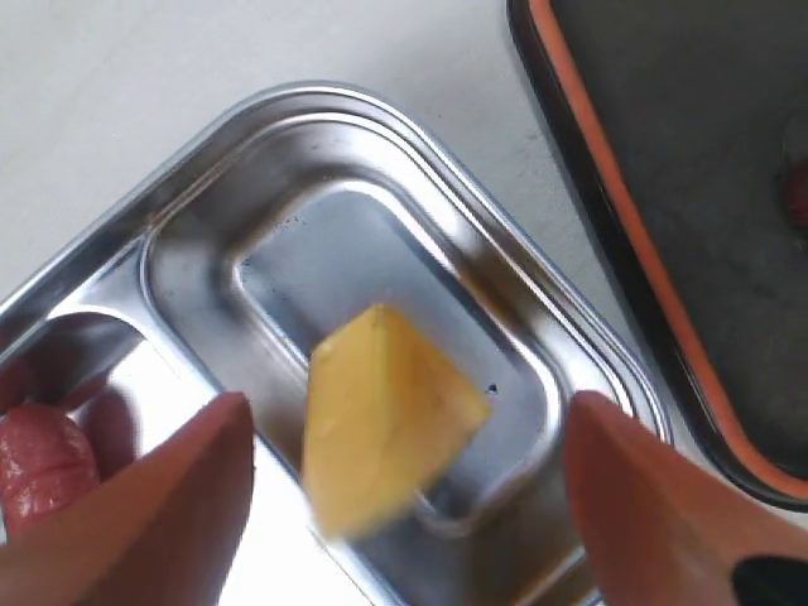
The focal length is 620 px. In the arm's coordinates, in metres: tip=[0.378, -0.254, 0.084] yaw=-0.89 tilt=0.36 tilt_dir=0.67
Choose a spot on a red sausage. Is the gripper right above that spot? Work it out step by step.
Red sausage: pixel (48, 467)
Where the gripper would land: (405, 369)
Offset right in the picture ≈ -0.107 m
Offset up in the picture ≈ -0.026 m
Picture right, in the arm's axes = (cos(yaw), sin(yaw)) = (cos(-0.89), sin(-0.89)) = (0.629, -0.777)
Picture up, in the arm's axes = (-sin(yaw), cos(yaw)) = (0.777, 0.629)
Move = offset right * picture right + offset up * picture up = -0.107 * (0.629, -0.777) + (-0.026) * (0.777, 0.629) = (-0.088, 0.067) m
Goal = tip + move = (0.378, -0.254) + (-0.088, 0.067) = (0.290, -0.187) m
Length of the move = sqrt((-0.088)^2 + 0.067^2) = 0.111 m
Lined up (within 0.02 m)? 0.111 >= 0.02, so no
